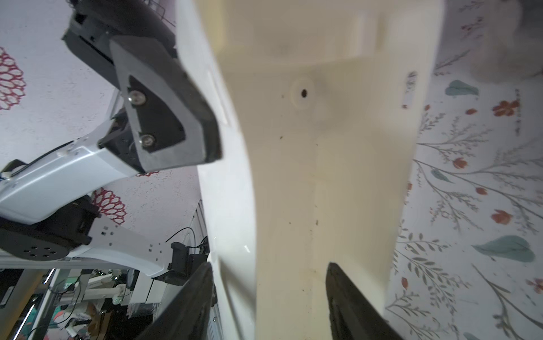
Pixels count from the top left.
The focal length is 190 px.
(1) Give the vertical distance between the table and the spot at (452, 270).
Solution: 0.0 cm
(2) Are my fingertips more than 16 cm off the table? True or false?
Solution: true
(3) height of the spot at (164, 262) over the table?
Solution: 14.8 cm
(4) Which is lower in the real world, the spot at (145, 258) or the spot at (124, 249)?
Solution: the spot at (145, 258)
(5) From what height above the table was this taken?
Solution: 27.1 cm
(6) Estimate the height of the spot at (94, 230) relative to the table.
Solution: 29.4 cm
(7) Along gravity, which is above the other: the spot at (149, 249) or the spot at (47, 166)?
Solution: the spot at (47, 166)
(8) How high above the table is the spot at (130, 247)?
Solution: 22.7 cm
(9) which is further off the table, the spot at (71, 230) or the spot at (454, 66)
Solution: the spot at (71, 230)
